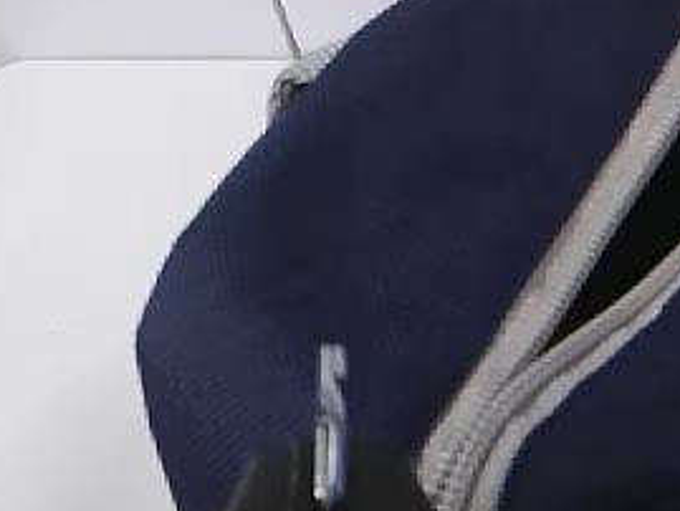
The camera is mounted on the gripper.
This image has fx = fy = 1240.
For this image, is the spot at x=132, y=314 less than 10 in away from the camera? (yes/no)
no
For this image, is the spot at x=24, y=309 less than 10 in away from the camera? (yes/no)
no
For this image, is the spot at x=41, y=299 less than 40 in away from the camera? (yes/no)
yes
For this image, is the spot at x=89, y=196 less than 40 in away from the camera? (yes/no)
yes
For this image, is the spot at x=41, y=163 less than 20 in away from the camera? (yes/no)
no
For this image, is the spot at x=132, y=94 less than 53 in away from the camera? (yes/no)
yes
